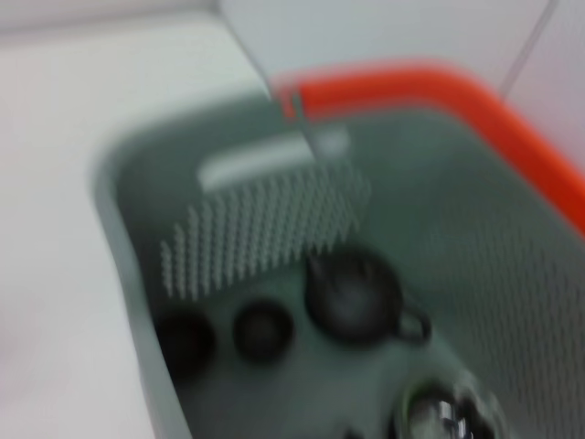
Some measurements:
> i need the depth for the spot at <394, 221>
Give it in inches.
about 17.9 inches
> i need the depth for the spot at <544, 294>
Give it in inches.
about 14.4 inches
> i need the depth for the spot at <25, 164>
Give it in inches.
about 20.2 inches
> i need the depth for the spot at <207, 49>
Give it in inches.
about 26.2 inches
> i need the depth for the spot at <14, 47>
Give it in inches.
about 23.4 inches
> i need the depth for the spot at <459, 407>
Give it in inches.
about 17.0 inches
